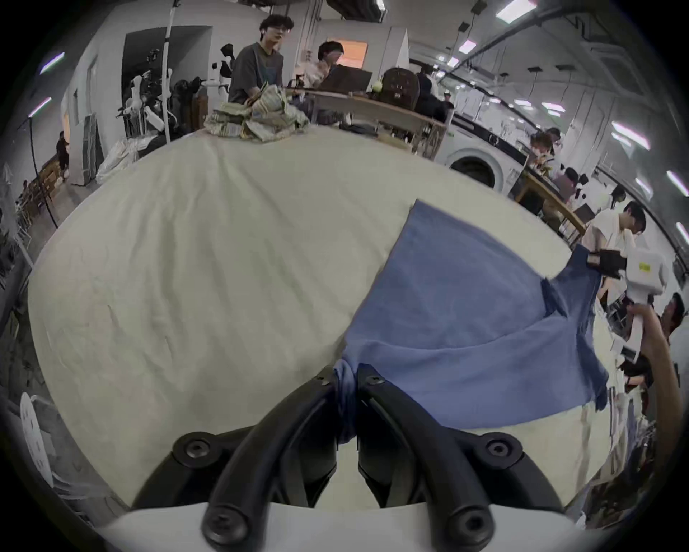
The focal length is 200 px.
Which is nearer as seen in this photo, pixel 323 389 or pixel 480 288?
pixel 323 389

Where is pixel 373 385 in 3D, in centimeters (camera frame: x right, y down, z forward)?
(1.3, 4.9, 8.3)

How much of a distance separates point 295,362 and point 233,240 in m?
0.164

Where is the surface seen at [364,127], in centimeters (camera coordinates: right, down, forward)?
(16.6, -129.5, 147.0)

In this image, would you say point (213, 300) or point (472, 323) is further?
point (472, 323)

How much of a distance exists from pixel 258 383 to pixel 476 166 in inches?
58.89

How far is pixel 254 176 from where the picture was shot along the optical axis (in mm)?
326

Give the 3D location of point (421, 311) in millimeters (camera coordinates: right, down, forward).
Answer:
(85, 38, 215)

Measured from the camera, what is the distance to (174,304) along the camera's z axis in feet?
0.524

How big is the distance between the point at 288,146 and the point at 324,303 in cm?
48.2

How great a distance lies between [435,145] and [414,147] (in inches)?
8.00

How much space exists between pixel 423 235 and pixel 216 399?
0.332 meters

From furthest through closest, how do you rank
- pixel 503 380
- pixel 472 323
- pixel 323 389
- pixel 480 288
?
1. pixel 480 288
2. pixel 472 323
3. pixel 503 380
4. pixel 323 389

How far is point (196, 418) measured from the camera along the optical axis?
0.109m

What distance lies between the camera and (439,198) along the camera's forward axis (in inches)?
17.31

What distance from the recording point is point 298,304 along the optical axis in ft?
0.635

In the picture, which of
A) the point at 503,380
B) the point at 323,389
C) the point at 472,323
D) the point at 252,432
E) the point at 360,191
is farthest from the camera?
the point at 360,191

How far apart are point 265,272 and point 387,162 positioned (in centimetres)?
52.0

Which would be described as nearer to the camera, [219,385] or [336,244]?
[219,385]

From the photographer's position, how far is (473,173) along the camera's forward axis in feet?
3.462

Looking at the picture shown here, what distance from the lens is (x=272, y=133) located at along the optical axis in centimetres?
48.9

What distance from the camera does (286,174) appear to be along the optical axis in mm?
352

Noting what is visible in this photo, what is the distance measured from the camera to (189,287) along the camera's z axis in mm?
175
